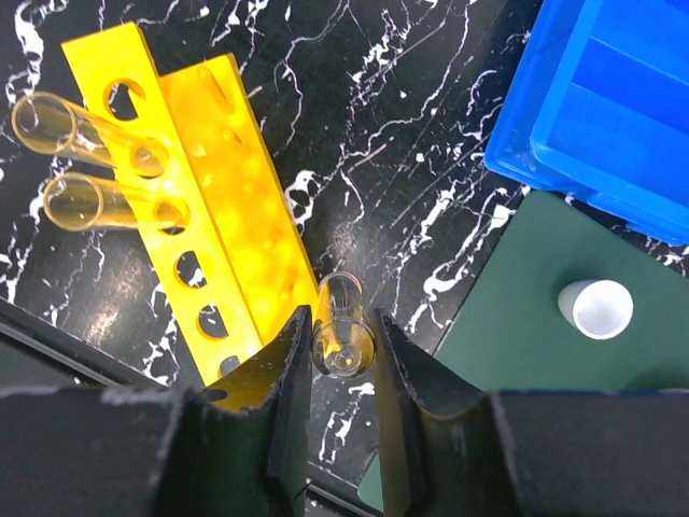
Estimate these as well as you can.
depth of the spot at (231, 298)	0.24 meters
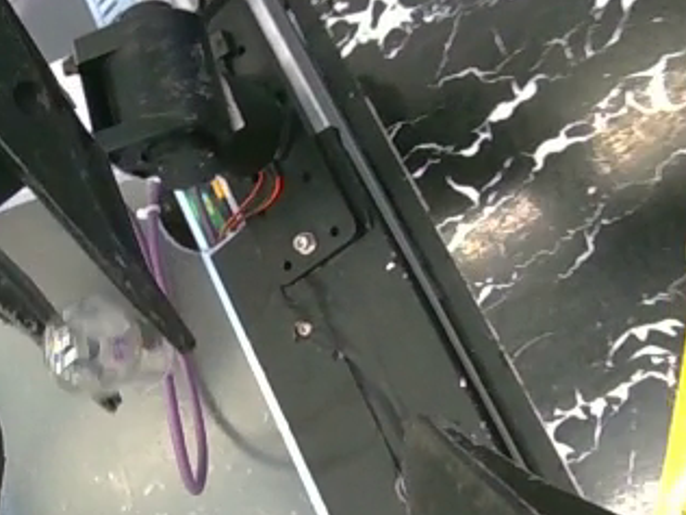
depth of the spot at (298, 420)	0.54 meters
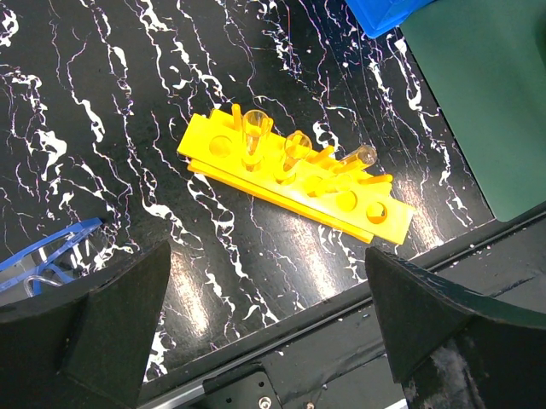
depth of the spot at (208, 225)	0.39 meters
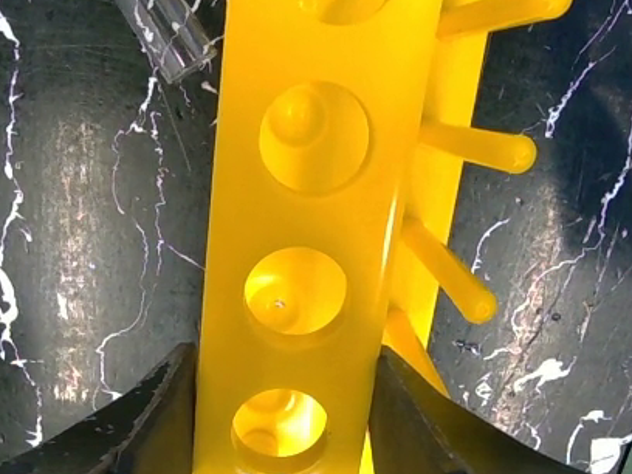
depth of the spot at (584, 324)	0.23 meters
